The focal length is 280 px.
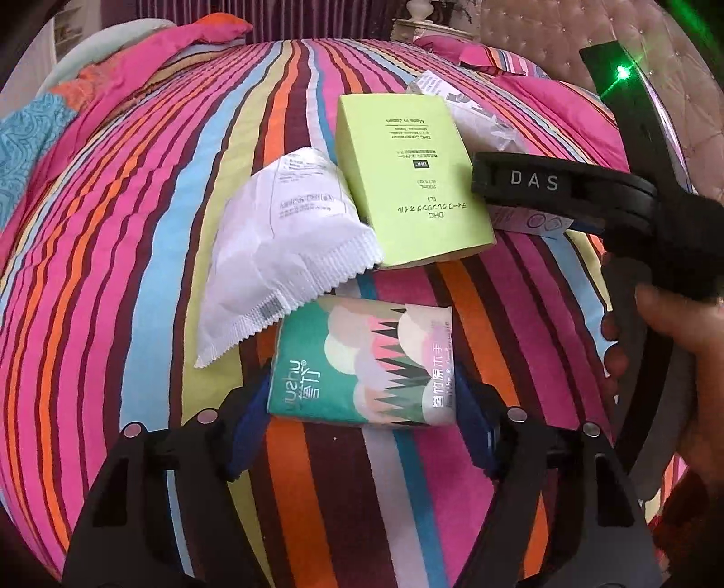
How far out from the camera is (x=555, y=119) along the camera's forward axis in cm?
41.1

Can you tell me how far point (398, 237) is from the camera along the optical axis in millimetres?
98

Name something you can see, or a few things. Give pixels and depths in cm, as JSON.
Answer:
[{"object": "white wrapper", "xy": [281, 244], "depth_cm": 9.0}, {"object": "green tissue pack", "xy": [362, 362], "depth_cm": 9.7}, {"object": "lime-green box", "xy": [412, 180], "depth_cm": 10.3}]

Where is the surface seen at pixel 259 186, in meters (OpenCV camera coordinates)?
(-0.044, -0.046, 0.106)

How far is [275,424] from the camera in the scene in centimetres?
10.1

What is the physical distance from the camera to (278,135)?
0.712 feet

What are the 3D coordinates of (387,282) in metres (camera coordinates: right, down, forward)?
(0.013, -0.006, 0.143)

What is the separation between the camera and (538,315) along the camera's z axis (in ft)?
0.456

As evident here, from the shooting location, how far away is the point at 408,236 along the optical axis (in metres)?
0.099

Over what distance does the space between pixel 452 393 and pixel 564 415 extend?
79 millimetres

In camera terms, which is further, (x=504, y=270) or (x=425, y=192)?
(x=504, y=270)

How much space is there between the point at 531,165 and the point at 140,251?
21.8cm

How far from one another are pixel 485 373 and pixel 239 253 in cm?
11.8

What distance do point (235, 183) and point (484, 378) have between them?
20.1 centimetres

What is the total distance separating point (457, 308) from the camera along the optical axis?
13.8cm

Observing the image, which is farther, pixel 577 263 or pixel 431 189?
pixel 577 263

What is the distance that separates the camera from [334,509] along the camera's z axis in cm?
8.4

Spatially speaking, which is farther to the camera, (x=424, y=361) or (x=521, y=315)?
(x=521, y=315)
